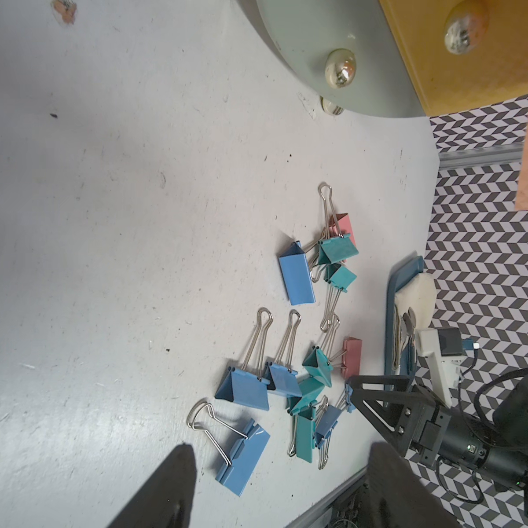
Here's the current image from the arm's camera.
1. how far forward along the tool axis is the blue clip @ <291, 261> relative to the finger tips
195 millimetres.
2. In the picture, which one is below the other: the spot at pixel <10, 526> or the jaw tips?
The spot at pixel <10, 526>.
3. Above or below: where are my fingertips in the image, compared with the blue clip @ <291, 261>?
Below.
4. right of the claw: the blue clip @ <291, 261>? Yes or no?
Yes.
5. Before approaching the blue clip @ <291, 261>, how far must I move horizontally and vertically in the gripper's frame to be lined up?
Right 24 millimetres / down 22 millimetres.
